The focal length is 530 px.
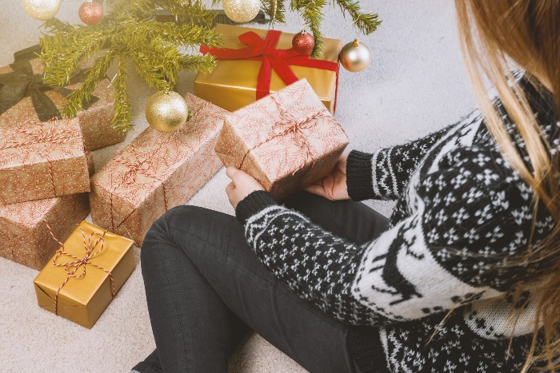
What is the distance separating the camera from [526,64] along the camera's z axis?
1.70 feet

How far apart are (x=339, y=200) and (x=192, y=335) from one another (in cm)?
37

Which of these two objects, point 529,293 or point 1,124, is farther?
point 1,124

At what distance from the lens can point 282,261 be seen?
75 cm

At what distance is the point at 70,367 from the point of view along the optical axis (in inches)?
42.1

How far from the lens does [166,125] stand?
3.74 feet

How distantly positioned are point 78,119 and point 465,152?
85 centimetres

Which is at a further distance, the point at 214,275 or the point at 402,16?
the point at 402,16

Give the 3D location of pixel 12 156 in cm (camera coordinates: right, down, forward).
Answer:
(-52, -6, 104)

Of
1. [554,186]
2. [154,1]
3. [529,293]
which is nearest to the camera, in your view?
[554,186]

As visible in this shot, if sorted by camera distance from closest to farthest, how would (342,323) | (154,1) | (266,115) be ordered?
(342,323) < (266,115) < (154,1)

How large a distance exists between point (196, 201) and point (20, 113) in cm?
45

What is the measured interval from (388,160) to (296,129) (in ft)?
0.59

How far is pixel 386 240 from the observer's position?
0.63 metres

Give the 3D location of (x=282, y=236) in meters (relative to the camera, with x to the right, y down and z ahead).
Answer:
(0.00, 0.07, 0.76)

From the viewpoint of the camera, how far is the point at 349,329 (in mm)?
766

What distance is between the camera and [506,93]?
1.71ft

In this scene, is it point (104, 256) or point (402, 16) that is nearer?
point (104, 256)

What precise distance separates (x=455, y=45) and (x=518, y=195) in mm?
1404

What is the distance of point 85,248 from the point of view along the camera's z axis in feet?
3.60

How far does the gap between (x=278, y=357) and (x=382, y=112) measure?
79 centimetres

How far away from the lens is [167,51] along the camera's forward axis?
1.10 meters

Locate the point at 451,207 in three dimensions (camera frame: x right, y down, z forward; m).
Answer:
(0.17, 0.02, 0.53)
